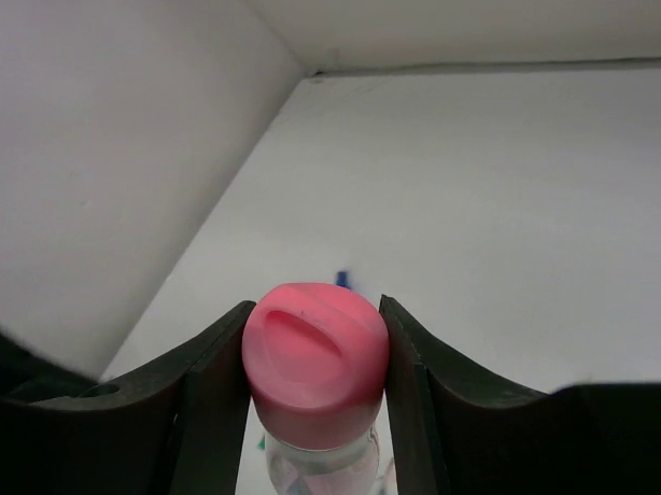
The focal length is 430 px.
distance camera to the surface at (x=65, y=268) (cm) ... 67.7
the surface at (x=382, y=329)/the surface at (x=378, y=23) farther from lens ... surface at (x=378, y=23)
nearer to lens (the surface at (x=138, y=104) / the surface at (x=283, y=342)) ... surface at (x=283, y=342)
